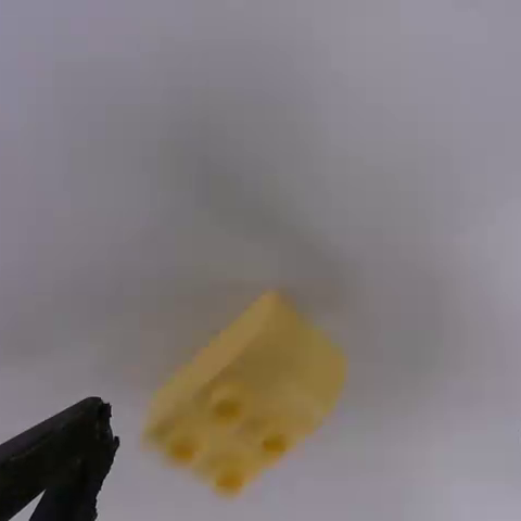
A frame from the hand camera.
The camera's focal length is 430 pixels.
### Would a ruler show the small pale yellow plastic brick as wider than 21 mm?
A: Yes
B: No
A: Yes

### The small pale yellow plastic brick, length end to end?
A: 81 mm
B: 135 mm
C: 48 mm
C: 48 mm

